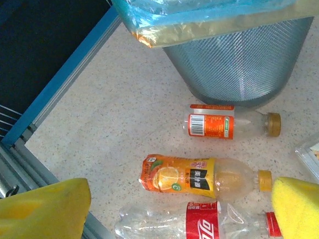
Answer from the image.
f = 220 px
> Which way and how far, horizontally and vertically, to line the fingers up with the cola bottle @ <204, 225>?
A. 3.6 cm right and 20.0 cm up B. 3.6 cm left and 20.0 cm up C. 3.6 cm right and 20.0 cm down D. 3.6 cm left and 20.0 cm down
C
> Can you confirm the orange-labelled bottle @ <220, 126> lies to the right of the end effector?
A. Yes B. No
A
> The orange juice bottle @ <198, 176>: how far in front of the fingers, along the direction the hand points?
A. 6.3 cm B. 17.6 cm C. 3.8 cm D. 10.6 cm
B
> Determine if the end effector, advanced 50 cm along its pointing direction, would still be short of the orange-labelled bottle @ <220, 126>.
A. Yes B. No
B
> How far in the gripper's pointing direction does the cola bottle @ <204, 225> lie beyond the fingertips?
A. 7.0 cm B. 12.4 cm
B
